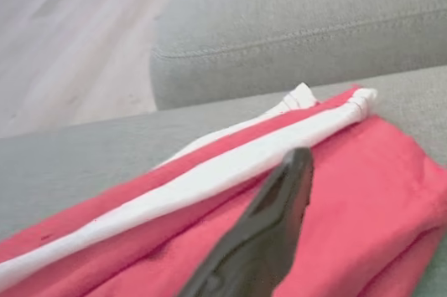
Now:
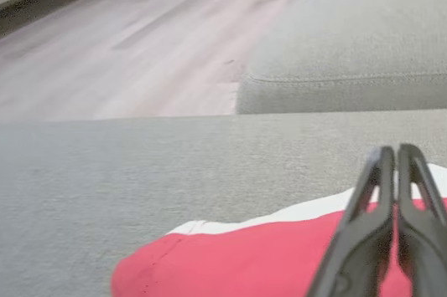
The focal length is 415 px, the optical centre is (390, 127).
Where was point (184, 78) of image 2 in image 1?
[115, 41]
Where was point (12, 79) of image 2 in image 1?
out of view
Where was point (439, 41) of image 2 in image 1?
out of view
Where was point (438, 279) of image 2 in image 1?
on the gripper
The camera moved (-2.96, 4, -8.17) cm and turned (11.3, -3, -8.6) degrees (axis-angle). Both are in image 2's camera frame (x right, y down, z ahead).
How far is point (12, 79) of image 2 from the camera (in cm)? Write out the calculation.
Same point in image 1: out of view, so can't triangulate
Depth ~ 146.0 cm
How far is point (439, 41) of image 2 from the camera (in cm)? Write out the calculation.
Same point in image 1: out of view, so can't triangulate
Depth ~ 48.7 cm
